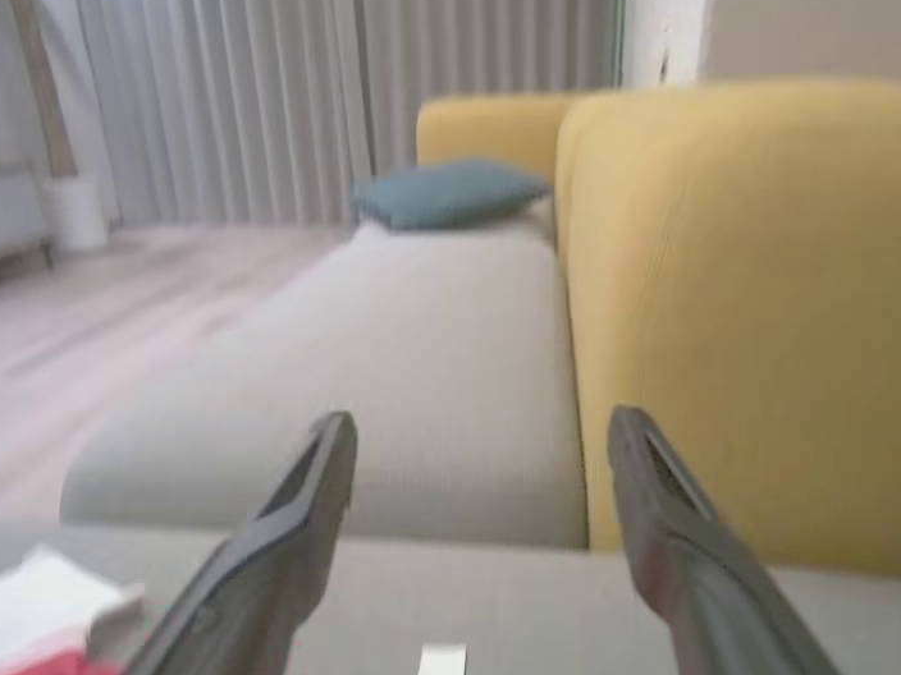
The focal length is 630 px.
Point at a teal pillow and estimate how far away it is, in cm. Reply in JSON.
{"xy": [463, 192], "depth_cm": 167.8}
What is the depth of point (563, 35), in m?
3.336
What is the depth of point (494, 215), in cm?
170.7
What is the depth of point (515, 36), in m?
3.369
